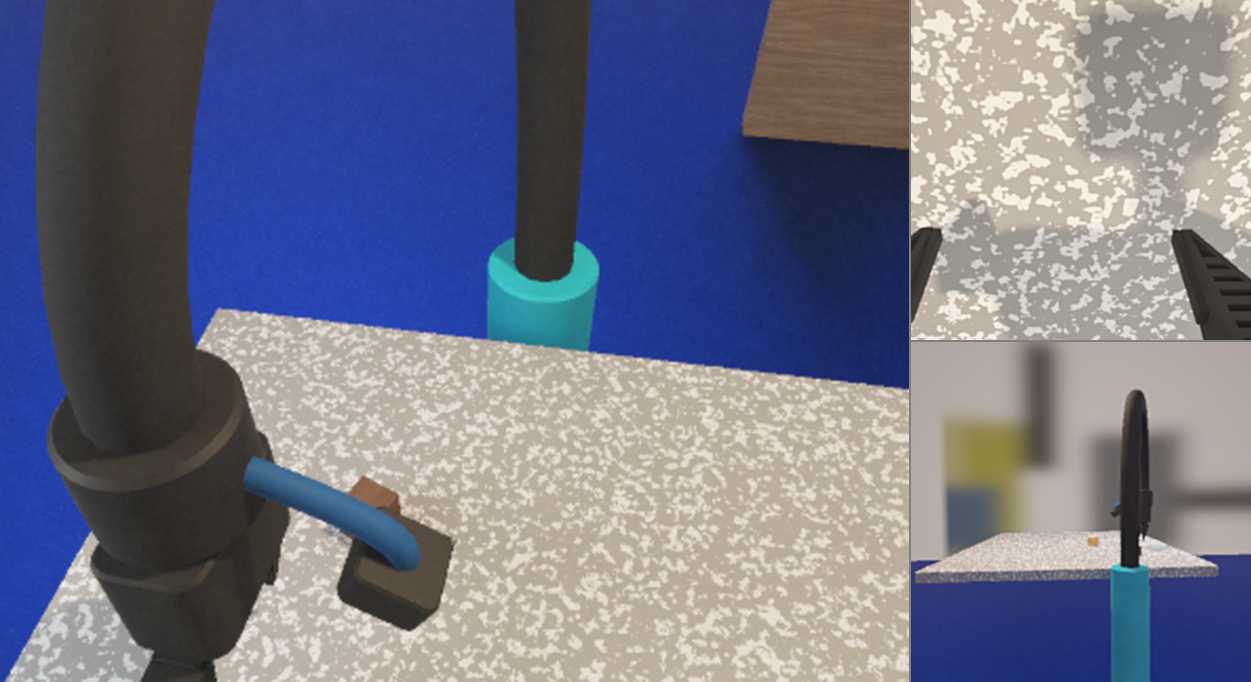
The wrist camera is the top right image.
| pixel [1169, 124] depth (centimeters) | 14.0 |
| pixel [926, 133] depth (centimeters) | 13.8 |
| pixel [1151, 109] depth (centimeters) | 13.6 |
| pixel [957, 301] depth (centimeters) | 18.5 |
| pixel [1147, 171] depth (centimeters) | 15.0 |
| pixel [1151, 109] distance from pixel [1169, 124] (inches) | 0.3 |
